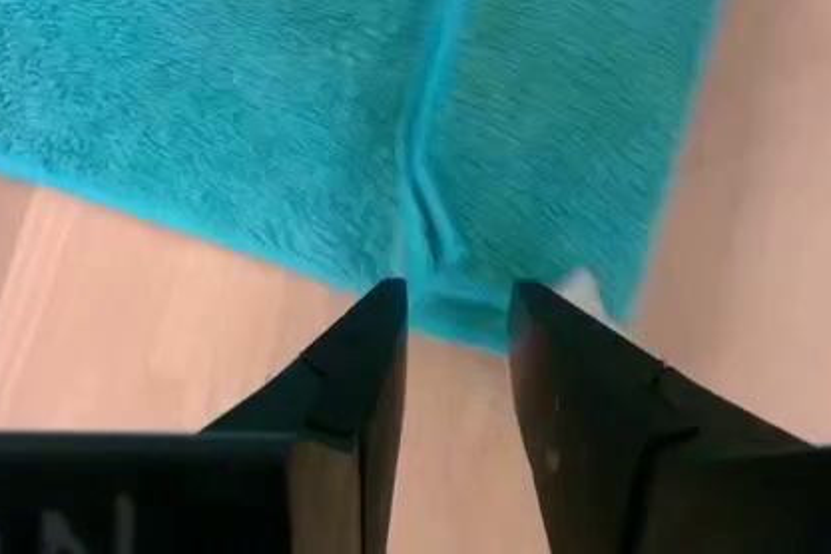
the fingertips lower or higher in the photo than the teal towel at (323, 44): Lower.
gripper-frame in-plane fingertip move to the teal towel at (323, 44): 1.2 inches to the left, 1.4 inches up.
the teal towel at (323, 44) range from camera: 6.9 inches.
